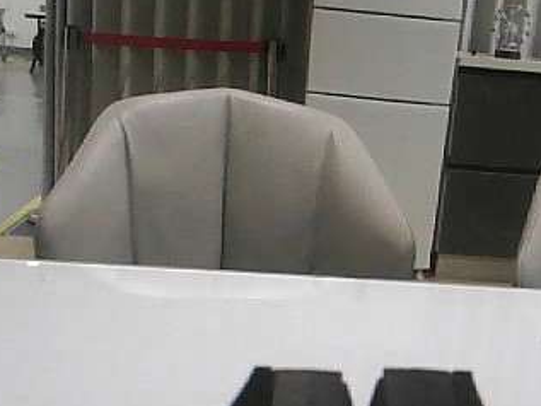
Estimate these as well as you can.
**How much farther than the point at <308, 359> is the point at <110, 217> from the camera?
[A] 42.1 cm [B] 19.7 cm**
[A] 42.1 cm

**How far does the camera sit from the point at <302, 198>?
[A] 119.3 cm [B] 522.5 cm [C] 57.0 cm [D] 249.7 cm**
[A] 119.3 cm

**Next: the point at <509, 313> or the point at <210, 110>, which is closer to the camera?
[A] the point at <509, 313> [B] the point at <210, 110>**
[A] the point at <509, 313>

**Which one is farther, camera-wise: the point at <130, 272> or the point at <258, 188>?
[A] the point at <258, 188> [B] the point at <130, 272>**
[A] the point at <258, 188>

